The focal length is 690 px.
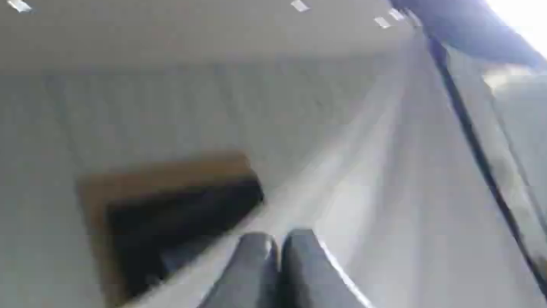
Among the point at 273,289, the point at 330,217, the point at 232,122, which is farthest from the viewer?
the point at 232,122

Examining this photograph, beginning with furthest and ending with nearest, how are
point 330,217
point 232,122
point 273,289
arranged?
point 232,122 > point 330,217 > point 273,289

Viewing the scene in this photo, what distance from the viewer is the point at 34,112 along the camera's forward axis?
223.2cm

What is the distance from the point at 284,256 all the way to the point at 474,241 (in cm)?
169.7

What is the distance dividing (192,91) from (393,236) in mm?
1265

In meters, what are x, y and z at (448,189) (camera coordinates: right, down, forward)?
(0.432, 0.086, 1.725)

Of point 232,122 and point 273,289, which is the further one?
point 232,122

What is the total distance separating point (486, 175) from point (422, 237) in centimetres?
29.4

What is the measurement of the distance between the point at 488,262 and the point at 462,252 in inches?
2.84

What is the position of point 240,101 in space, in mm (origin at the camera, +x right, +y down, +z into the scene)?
(-130, -208, 2740)

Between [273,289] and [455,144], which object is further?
[455,144]

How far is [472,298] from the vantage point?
168.8 centimetres

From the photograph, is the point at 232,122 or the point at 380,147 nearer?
the point at 380,147

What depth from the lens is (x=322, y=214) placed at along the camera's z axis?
1.45m

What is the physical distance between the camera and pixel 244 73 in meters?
2.77

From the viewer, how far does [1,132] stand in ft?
7.07

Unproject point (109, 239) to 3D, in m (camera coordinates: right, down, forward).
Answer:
(-0.561, 0.290, 2.384)

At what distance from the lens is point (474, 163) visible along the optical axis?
1.79 m

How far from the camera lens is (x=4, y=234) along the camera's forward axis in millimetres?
2095

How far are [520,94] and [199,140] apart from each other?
2.57 meters

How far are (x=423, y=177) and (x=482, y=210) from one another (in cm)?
19.8

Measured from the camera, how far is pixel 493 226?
1.75 meters

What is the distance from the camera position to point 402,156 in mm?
1644
